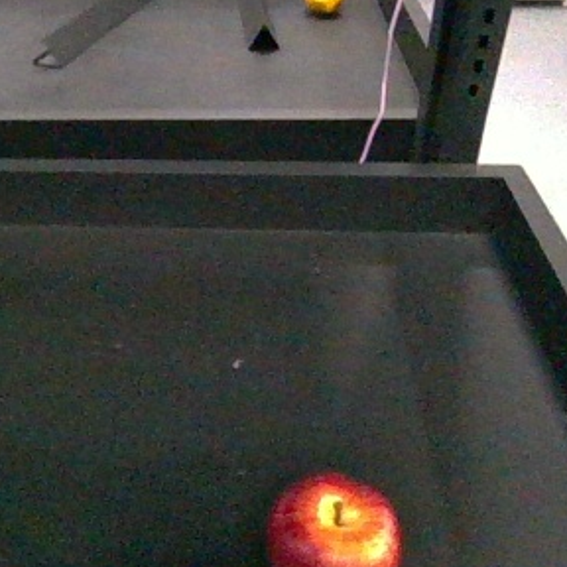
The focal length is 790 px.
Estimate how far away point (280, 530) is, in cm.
48.1
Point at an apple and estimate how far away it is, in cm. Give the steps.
Position in the image: (335, 542)
Edges: (266, 545), (400, 545)
Size in pixels = 400 − 266 = 134 px
Real size ≈ 8.0 cm
Distance from the camera = focal length × real size ÷ size in pixels = 790 × 8.0 ÷ 134 = 47.2 cm
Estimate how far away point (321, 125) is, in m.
0.89
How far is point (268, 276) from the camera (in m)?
0.77
